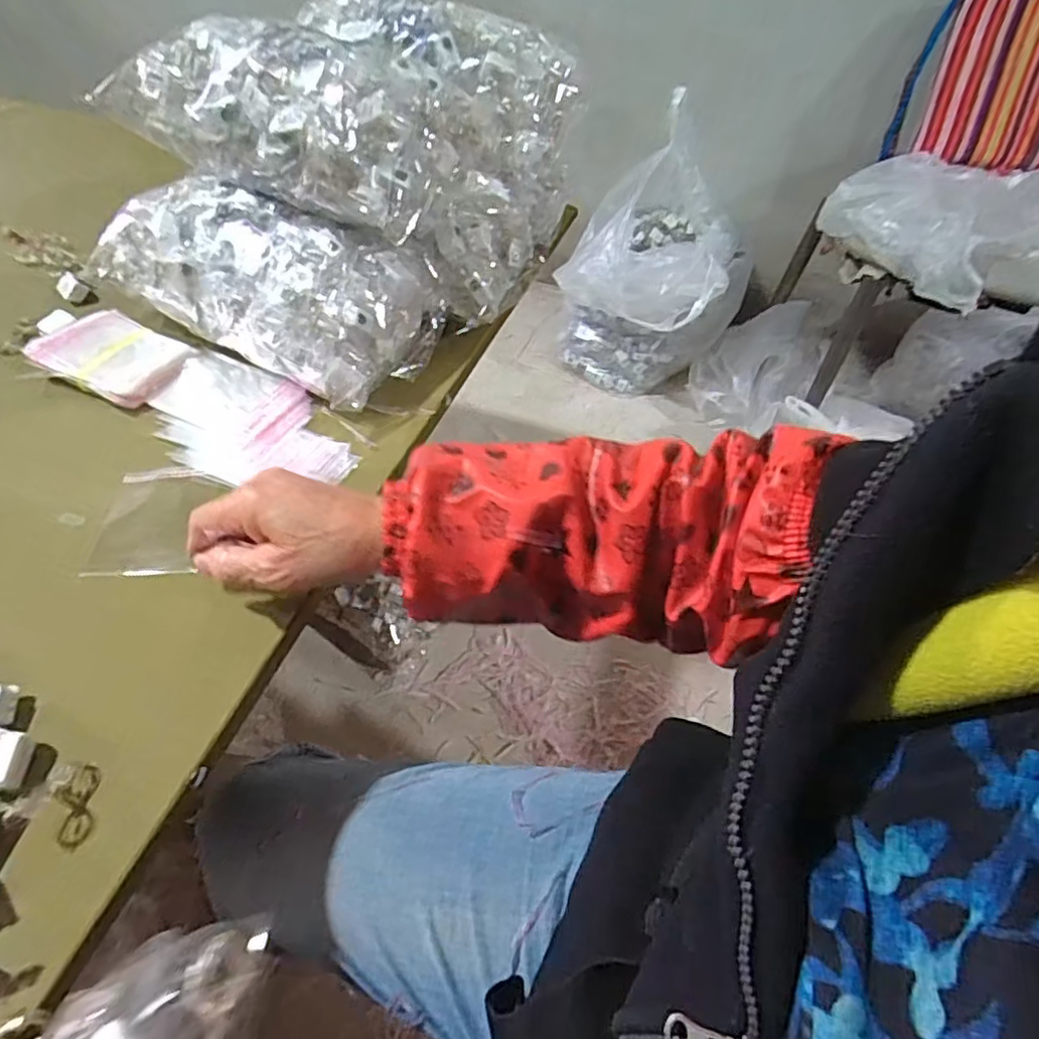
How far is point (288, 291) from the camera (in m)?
0.46
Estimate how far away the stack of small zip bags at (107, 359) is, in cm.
51.4
